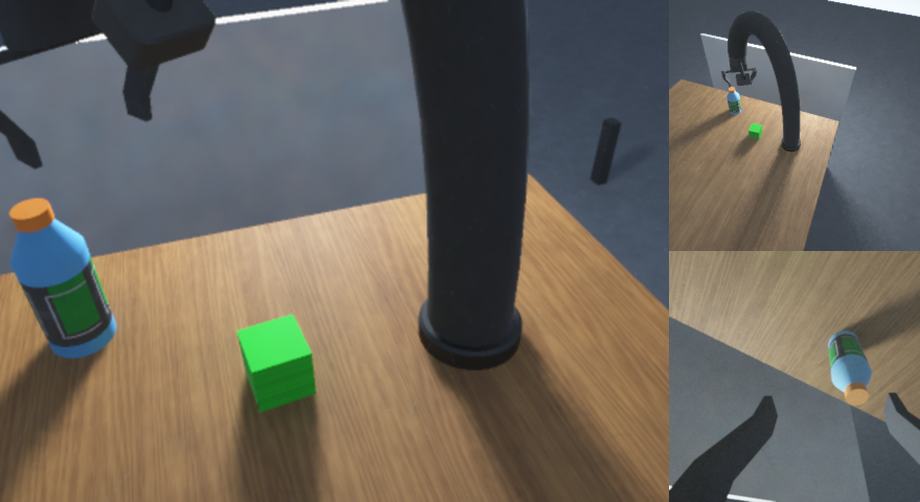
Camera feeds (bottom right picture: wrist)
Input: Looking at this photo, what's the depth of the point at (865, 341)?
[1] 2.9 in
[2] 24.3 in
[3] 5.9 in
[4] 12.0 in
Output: [4] 12.0 in
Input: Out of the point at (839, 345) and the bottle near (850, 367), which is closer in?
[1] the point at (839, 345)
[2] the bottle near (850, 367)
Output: [2] the bottle near (850, 367)
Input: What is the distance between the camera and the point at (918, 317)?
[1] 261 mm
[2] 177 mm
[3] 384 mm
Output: [1] 261 mm
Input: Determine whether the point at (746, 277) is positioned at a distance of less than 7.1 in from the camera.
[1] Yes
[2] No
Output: [2] No
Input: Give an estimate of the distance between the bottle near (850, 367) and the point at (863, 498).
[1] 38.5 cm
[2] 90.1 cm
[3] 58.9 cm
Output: [3] 58.9 cm
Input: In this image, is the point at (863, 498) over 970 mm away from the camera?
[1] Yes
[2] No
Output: [2] No
